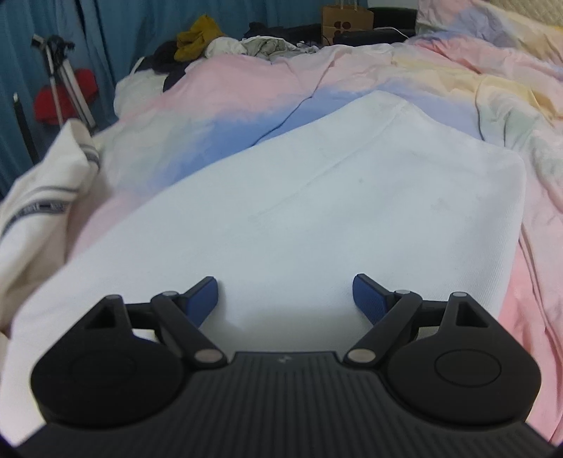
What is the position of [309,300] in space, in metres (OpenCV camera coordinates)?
(0.013, 0.048, 0.150)

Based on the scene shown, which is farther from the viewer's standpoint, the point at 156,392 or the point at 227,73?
the point at 227,73

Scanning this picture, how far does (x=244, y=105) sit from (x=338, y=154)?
0.600ft

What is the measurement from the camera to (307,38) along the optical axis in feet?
4.272

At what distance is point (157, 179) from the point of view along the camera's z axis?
0.880 feet

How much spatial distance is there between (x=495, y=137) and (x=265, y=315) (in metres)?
0.363

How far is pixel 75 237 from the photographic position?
21.9 cm

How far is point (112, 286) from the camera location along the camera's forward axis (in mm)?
157

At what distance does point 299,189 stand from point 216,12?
4.864 ft

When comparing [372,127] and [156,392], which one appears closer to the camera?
[156,392]

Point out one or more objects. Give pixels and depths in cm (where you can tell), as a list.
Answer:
- tripod (59, 73)
- blue curtain (105, 21)
- duvet (229, 92): 37.4 cm
- flat folded white garment (316, 218): 19.5 cm

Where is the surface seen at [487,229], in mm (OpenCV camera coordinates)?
(158, 8, 161)

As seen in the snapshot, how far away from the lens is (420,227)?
177 millimetres

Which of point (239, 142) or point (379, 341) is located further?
point (239, 142)

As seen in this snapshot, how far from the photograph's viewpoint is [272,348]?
0.432ft

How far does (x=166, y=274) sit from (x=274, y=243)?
3.14 inches

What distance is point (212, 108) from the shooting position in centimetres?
35.0

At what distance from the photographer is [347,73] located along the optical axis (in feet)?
1.345
